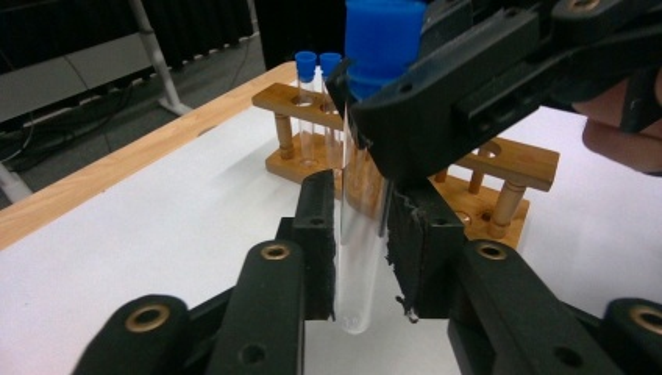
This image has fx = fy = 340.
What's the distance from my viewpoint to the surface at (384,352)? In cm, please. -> 21.5
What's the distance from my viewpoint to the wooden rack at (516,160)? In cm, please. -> 21.6
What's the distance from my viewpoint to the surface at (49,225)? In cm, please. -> 31.3
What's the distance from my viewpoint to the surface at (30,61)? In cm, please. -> 146.8
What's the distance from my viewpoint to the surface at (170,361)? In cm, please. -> 5.2
